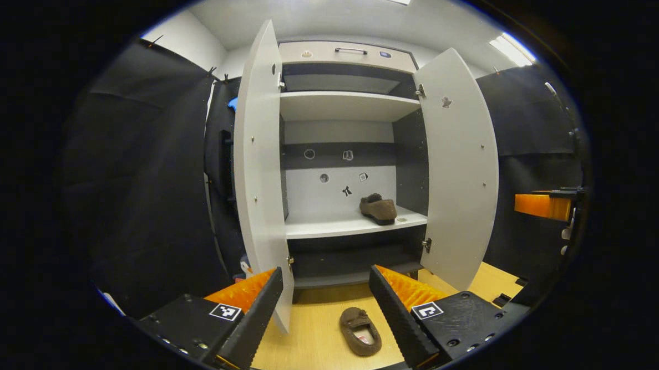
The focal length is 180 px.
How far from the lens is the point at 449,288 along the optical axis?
1.242 feet

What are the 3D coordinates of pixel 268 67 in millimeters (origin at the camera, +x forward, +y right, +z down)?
(267, -121, -272)

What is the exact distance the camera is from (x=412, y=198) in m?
0.593

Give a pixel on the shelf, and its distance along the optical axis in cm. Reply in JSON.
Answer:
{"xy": [327, 225], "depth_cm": 52.2}

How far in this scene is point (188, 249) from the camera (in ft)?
2.023

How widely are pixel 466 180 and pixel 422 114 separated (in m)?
0.281

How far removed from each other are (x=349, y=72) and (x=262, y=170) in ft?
1.706

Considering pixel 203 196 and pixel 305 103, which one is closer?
pixel 305 103

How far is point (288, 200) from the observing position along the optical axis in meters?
0.639

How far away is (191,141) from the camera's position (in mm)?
687

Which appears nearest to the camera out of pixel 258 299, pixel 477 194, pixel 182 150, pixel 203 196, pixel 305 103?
pixel 258 299

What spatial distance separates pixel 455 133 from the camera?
34.8 centimetres

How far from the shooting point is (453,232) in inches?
14.60

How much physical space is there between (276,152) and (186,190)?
0.653 metres

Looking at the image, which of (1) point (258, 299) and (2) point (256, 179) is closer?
(1) point (258, 299)

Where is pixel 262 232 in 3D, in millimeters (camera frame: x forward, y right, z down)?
(241, -99, 80)

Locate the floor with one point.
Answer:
(361,331)

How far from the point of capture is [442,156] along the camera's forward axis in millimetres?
416

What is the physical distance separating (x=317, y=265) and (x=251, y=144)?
0.497 metres
